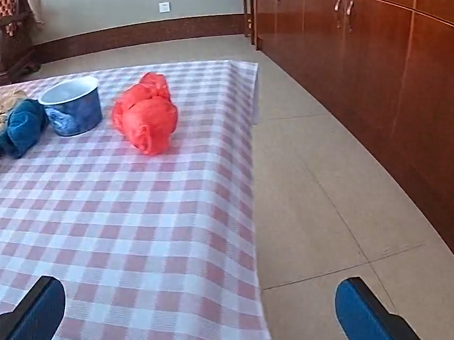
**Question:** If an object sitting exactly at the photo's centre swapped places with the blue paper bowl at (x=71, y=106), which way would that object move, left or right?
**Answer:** Left.

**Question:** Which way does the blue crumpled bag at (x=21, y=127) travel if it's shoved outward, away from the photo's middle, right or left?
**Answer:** Left.

